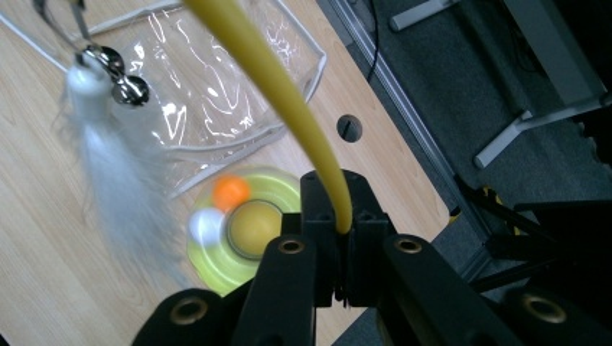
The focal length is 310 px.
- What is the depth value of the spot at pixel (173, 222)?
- The camera sees the spot at pixel (173, 222) at a depth of 416mm.
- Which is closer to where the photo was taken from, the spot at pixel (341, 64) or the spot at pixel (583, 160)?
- Between the spot at pixel (583, 160) and the spot at pixel (341, 64), the nearer to the camera turns out to be the spot at pixel (341, 64).
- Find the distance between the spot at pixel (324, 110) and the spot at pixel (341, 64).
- From the spot at pixel (324, 110) to the spot at pixel (341, 64) it is 97mm.
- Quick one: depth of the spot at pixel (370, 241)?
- The distance between the camera and the spot at pixel (370, 241) comes out to 81mm.
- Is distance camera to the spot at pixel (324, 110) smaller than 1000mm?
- yes
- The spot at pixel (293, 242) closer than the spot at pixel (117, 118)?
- yes
